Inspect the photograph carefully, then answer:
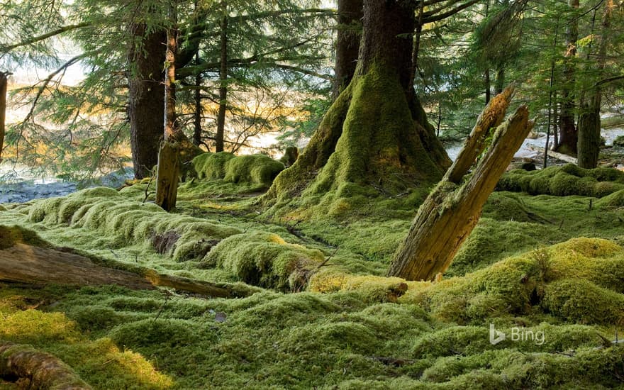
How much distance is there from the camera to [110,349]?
2043mm

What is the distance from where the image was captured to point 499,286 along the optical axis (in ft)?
9.00

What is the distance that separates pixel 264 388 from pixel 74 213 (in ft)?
23.3

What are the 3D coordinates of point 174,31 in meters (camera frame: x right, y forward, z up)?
(-3.49, 10.88, 4.15)

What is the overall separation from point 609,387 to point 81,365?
7.16ft

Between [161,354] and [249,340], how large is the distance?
1.46 feet

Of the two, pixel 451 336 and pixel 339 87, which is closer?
pixel 451 336

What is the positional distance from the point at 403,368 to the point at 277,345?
25.5 inches

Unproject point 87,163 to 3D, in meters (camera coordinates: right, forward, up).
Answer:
(-7.69, 14.66, 1.08)

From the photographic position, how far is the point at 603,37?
1057 centimetres

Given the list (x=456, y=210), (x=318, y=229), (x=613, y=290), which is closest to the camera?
(x=613, y=290)

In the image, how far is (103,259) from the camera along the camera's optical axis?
340cm

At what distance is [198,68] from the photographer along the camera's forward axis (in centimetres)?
1432

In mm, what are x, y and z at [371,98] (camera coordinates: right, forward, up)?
(1111, 7941, 1782)

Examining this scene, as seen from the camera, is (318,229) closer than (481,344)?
No

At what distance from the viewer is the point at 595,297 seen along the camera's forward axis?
2.48 meters

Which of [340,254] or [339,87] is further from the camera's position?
[339,87]

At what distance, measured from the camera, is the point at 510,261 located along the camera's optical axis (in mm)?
2918

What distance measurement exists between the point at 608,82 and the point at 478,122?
22.1 ft

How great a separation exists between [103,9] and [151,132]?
3764 millimetres

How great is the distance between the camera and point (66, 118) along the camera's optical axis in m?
14.0

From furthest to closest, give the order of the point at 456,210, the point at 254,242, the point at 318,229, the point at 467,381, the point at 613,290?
the point at 318,229 > the point at 254,242 > the point at 456,210 > the point at 613,290 > the point at 467,381

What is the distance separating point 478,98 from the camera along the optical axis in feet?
59.5
